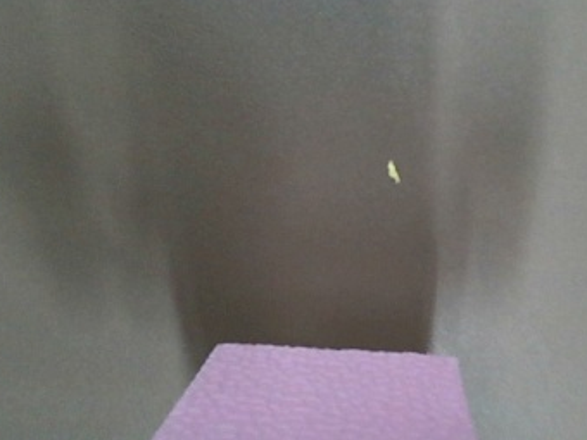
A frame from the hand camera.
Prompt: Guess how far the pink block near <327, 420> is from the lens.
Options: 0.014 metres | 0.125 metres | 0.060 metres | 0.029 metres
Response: 0.125 metres

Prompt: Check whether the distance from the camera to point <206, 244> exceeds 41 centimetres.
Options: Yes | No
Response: No

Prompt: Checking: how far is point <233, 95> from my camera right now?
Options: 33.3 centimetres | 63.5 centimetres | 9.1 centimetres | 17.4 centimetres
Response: 17.4 centimetres

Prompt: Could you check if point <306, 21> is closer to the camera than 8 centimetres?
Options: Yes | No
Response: No

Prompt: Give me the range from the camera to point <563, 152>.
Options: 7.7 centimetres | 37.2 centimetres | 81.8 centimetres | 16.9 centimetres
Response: 16.9 centimetres

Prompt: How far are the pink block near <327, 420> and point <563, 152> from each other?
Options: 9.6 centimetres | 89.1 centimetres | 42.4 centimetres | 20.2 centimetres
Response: 9.6 centimetres

